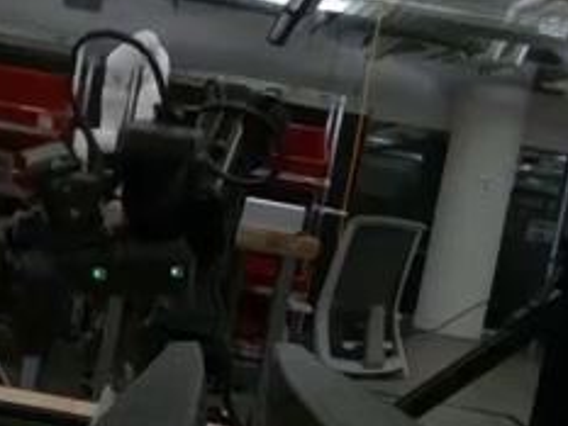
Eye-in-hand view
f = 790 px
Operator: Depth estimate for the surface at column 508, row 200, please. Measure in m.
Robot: 5.02m.
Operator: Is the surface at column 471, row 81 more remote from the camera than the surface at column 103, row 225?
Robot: Yes.
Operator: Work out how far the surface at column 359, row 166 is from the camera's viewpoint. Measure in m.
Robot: 4.86m.
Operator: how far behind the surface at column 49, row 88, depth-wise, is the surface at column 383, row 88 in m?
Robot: 1.21m.
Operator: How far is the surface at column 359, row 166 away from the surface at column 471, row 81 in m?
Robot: 0.87m.
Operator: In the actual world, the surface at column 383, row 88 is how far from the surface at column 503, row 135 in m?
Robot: 0.78m.
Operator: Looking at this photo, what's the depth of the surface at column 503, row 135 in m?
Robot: 5.02m.
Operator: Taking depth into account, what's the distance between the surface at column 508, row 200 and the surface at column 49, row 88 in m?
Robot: 2.84m.
